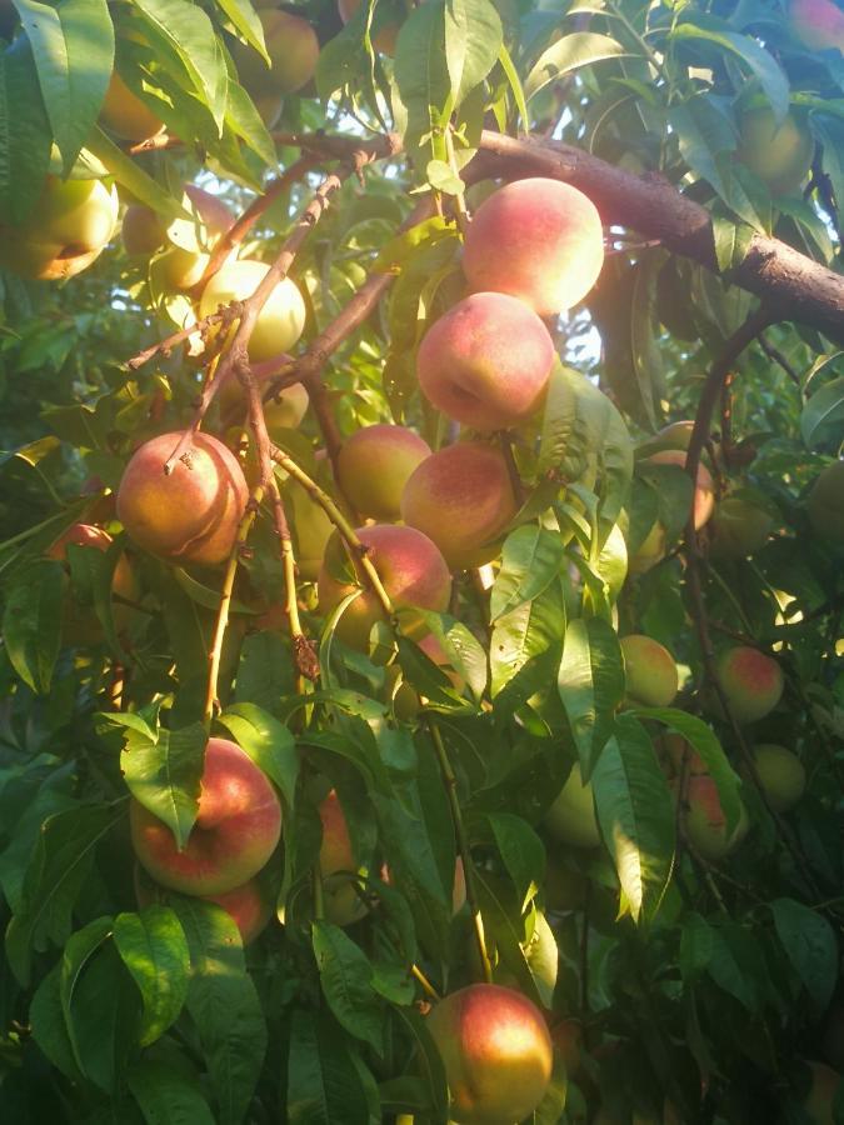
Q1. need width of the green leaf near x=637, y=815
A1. My estimate is 35mm.

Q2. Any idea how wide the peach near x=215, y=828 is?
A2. Looks like 69mm.

